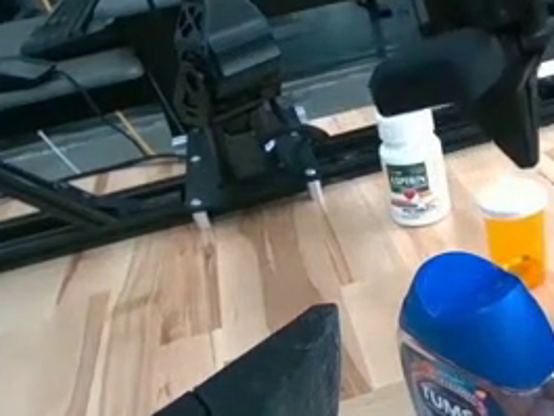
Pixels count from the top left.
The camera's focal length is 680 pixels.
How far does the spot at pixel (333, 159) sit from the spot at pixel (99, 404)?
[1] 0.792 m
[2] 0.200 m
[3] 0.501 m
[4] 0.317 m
[4] 0.317 m
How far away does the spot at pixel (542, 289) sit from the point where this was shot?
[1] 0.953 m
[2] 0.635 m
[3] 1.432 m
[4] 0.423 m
[4] 0.423 m
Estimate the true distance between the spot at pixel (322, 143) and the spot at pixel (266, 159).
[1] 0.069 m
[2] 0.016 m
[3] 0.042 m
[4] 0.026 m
[1] 0.069 m
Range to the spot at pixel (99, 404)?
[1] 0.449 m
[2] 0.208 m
[1] 0.449 m
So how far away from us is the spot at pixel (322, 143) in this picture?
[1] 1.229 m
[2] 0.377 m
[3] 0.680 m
[3] 0.680 m
